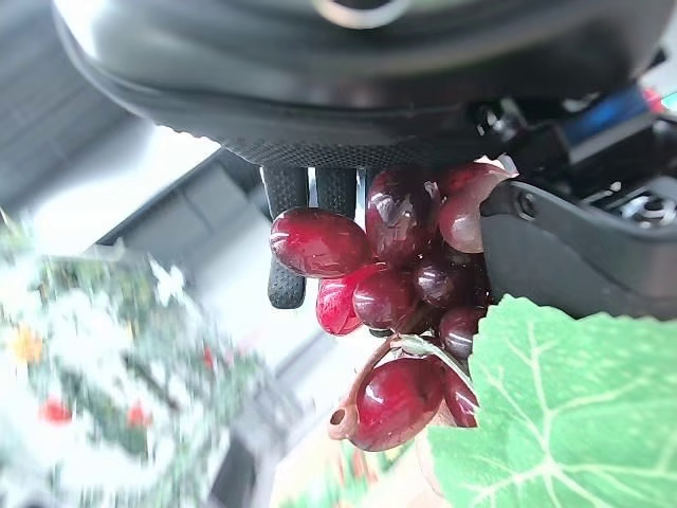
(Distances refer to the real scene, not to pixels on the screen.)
point x=442, y=423 → point x=458, y=382 length: 1.5 cm
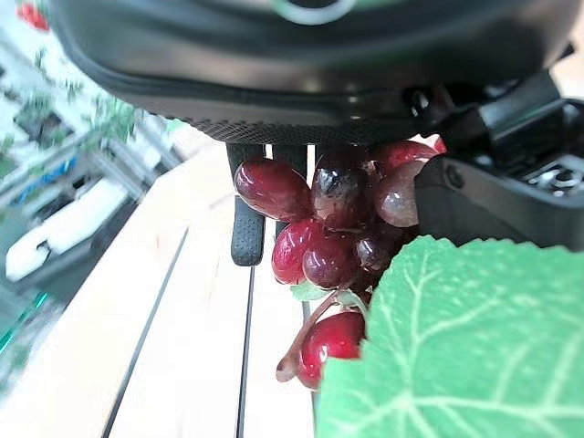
point x=164, y=243 → point x=67, y=409 length: 18.7 cm
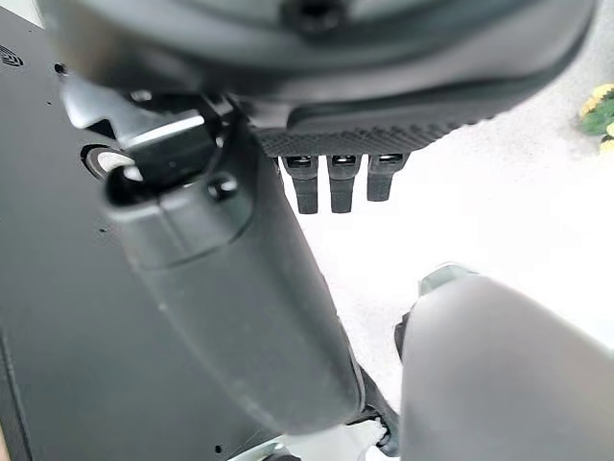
point x=253, y=88 → point x=417, y=410 length: 12.5 cm
